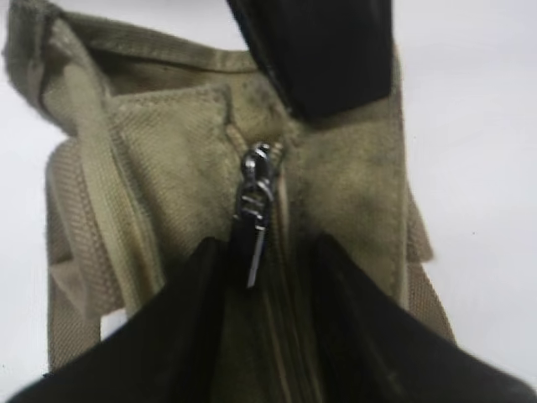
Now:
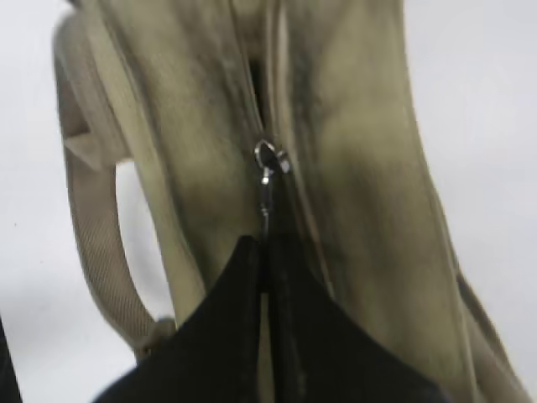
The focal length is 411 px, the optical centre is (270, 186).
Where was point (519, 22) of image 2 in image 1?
[521, 136]
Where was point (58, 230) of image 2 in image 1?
[26, 363]
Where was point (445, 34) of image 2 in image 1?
[447, 149]
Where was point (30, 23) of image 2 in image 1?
[21, 136]
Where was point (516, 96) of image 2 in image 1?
[524, 213]
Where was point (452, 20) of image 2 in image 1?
[452, 135]
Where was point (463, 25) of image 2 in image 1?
[464, 140]
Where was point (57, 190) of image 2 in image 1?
[30, 315]
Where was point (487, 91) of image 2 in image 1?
[493, 206]
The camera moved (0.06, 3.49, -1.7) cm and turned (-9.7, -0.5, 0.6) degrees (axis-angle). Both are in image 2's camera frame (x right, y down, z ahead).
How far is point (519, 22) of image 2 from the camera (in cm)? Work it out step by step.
Same point in image 1: (521, 136)
Lens distortion: small
Without the rotation = (521, 136) rotated by (9.7, 0.5, -0.6) degrees = (534, 60)
Shift in y = 60 - 22 = 38 px
Pixels from centre = 60 - 186 = -126 px
Depth = (focal length · move down - pixels from centre · move ahead) / shift = (411 · 3.49 - (-126) · (-1.7)) / 38 = (1434.39 - 214.2) / 38 = 1220.19 / 38 = 32.1 cm
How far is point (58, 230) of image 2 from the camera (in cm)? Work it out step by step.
Same point in image 1: (26, 363)
Lens distortion: small
Without the rotation = (26, 363) rotated by (9.7, 0.5, -0.6) degrees = (46, 287)
Shift in y = 287 - 230 = 57 px
Pixels from centre = 287 - 186 = 101 px
Depth = (focal length · move down - pixels from centre · move ahead) / shift = (411 · 3.49 - 101 · (-1.7)) / 57 = (1434.39 - (-171.7)) / 57 = 1606.09 / 57 = 28.2 cm
